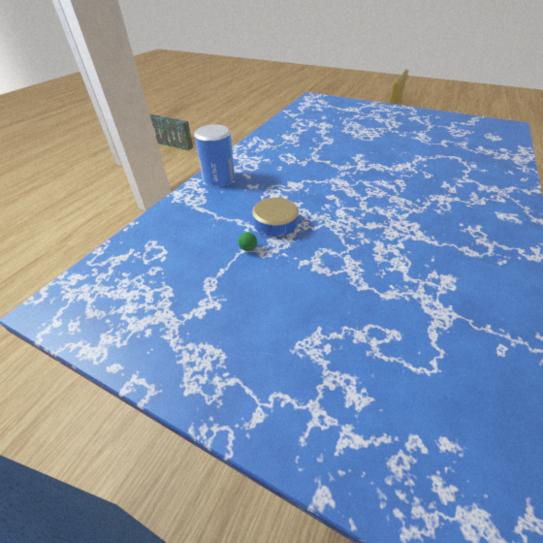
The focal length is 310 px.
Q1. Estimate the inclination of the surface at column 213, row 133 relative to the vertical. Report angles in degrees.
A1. 88

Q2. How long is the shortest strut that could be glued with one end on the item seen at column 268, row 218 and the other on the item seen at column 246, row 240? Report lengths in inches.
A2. 1

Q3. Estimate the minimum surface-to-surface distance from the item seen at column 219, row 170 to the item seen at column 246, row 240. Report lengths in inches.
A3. 8

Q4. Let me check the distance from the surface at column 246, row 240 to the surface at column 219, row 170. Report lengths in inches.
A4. 9

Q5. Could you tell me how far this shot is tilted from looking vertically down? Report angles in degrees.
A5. 44

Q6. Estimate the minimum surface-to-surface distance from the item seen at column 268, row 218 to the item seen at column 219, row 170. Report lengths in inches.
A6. 5

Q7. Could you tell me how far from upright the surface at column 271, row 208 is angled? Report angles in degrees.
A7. 90

